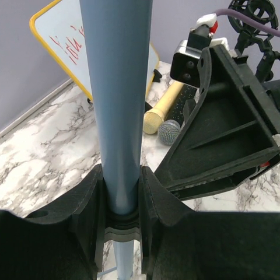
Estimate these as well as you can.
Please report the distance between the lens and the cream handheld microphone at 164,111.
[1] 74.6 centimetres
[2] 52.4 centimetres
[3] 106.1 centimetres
[2] 52.4 centimetres
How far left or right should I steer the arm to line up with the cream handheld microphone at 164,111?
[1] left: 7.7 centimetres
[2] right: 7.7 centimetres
[2] right: 7.7 centimetres
